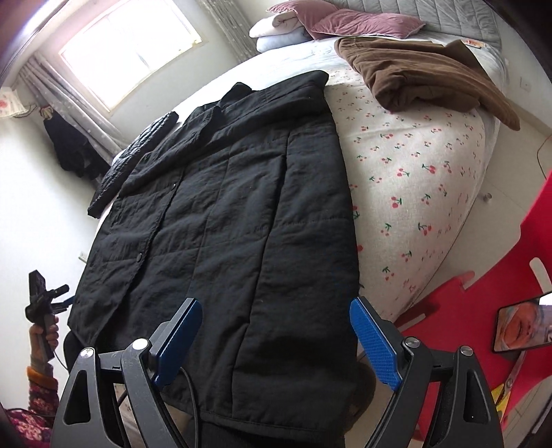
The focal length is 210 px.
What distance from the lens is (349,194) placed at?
0.650 ft

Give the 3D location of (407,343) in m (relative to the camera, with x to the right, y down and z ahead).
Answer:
(0.050, 0.040, 0.064)

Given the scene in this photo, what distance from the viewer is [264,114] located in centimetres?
31.9

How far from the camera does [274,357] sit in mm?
134

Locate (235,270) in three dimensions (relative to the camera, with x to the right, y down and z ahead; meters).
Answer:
(-0.040, 0.028, 0.199)

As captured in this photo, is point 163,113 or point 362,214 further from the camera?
point 163,113

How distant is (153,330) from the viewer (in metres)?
0.203

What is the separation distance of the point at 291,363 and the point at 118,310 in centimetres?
28.6

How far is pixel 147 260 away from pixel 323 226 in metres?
0.271

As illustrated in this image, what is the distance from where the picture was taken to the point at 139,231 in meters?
0.357

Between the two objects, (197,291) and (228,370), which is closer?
(228,370)

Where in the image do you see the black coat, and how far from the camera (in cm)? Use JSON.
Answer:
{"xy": [220, 220], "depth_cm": 25.7}

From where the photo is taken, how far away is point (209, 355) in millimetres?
155

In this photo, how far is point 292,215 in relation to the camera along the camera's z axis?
0.204 metres

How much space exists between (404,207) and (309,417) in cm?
20.2

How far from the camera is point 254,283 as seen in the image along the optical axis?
0.591 ft

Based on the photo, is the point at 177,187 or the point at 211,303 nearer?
the point at 211,303

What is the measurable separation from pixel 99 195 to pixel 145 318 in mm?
727

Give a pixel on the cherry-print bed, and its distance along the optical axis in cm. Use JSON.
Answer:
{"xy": [420, 179], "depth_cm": 19.1}
